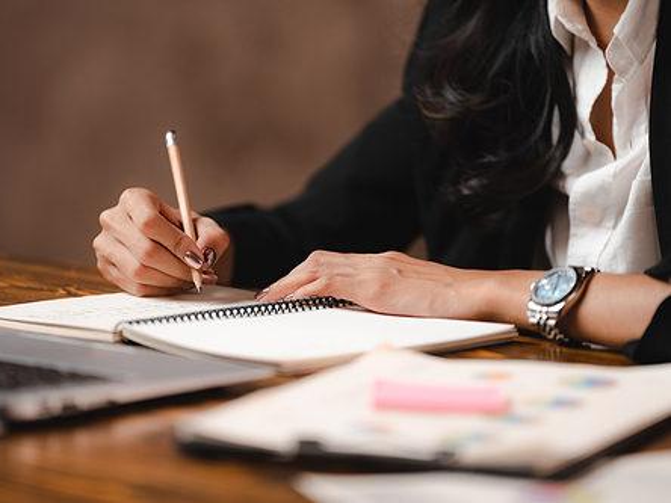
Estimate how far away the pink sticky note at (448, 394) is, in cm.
126.5
